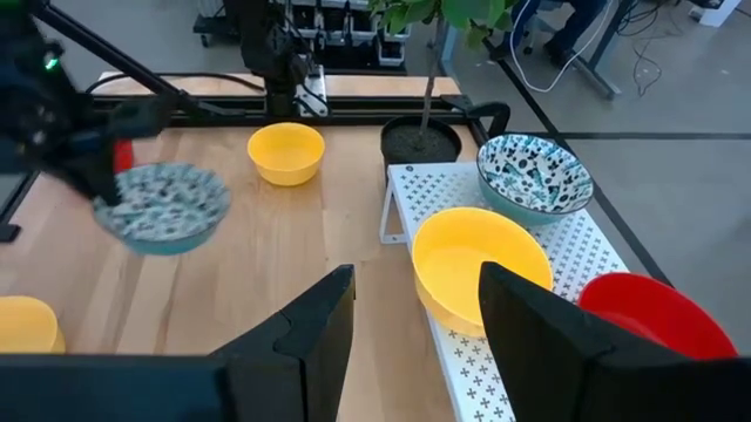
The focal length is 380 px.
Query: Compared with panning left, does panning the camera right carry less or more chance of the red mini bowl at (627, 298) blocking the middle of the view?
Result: More.
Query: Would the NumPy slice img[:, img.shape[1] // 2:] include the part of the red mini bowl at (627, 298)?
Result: Yes.
